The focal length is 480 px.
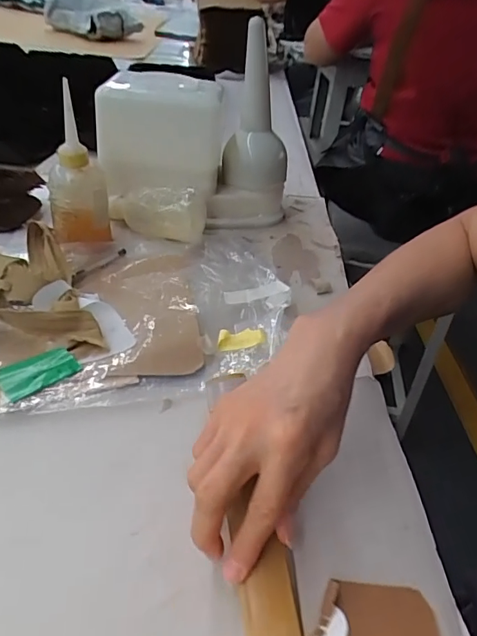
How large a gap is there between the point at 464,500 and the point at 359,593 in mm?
1136

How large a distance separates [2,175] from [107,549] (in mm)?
455

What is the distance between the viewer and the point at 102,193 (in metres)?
0.543

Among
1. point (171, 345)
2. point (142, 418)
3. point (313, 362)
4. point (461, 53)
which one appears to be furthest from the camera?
point (461, 53)

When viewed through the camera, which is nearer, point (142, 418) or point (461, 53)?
point (142, 418)

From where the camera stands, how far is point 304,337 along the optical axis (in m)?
0.326

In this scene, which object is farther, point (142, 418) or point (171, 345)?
point (171, 345)

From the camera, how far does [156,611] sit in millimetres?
277

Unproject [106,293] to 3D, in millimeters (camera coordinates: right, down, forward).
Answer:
(-139, -26, 509)

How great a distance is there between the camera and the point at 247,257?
1.873 ft

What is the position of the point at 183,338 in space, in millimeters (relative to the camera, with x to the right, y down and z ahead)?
(-51, 19, 445)

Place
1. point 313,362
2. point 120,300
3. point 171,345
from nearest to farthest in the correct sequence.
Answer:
point 313,362
point 171,345
point 120,300

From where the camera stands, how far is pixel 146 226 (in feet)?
2.029

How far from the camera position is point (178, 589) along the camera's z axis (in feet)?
0.937

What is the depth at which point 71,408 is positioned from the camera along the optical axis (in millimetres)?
385

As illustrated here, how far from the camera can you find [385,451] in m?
0.371

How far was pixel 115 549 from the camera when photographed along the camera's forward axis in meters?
0.303

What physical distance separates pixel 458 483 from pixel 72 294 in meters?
1.175

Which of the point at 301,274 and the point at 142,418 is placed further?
the point at 301,274

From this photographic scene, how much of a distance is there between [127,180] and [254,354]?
360 millimetres

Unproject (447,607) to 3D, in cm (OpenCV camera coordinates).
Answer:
(12.4, 17.1, 28.6)

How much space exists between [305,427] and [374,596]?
11.6 centimetres

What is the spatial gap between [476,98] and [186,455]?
2.924 ft
